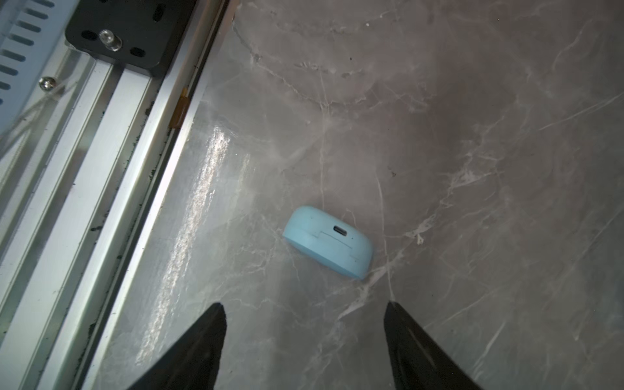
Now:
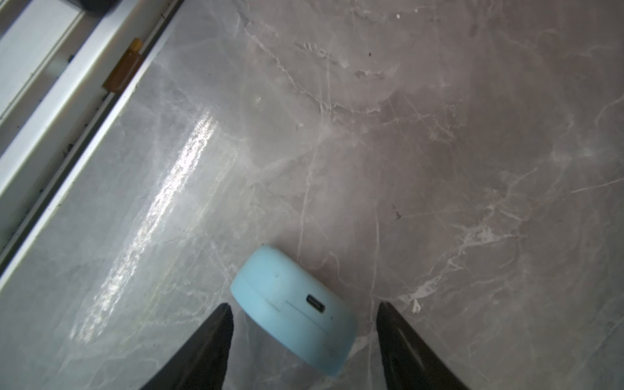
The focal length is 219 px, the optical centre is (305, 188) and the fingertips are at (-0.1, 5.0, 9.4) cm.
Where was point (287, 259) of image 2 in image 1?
[316, 209]
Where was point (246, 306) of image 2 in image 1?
[296, 239]
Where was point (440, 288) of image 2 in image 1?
[437, 223]
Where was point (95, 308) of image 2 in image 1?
[195, 270]
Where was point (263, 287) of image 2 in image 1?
[304, 226]
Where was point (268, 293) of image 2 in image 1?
[308, 228]
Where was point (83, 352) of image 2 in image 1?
[193, 299]
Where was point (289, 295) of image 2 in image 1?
[322, 228]
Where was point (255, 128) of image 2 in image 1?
[277, 131]
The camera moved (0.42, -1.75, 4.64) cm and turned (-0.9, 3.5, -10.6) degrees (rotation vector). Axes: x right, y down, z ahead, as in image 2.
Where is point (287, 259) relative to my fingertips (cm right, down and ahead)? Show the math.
Match in image 1: (316, 209)
Lens distortion: small
Corrected for the turn = (316, 209) rotated by (0.9, -3.5, 10.6) degrees = (299, 206)
Parallax in y = 206 - 259 = -53 px
Pixels from centre = 206 - 188 = 18 px
Depth = (focal length * move down - pixels from centre * move ahead) / parallax = (219 * (-1.75) - 18 * 4.64) / (-53) = (-383.25 - 83.52) / (-53) = -466.77 / (-53) = 8.8 cm
Right of the camera ~ -0.7 cm
Down from the camera ~ 2.7 cm
From the fingertips = (right, down, depth) - fingertips = (-0.7, 2.7, 8.8) - (-0.1, 5.0, 9.4) = (-0.6, -2.3, -0.6) cm
Between the fingers? no
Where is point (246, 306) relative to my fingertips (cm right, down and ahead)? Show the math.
Match in image 1: (296, 239)
Lens distortion: small
Corrected for the turn = (296, 239) rotated by (0.9, -3.5, 10.6) degrees = (274, 232)
Parallax in y = 232 - 306 = -74 px
Pixels from centre = 232 - 188 = 44 px
Depth = (focal length * move down - pixels from centre * move ahead) / parallax = (219 * (-1.75) - 44 * 4.64) / (-74) = (-383.25 - 204.16) / (-74) = -587.41 / (-74) = 7.9 cm
Right of the camera ~ -2.1 cm
Down from the camera ~ 4.0 cm
From the fingertips = (right, down, depth) - fingertips = (-2.1, 4.0, 7.9) - (-0.1, 5.0, 9.4) = (-2.0, -1.0, -1.5) cm
Between the fingers? maybe
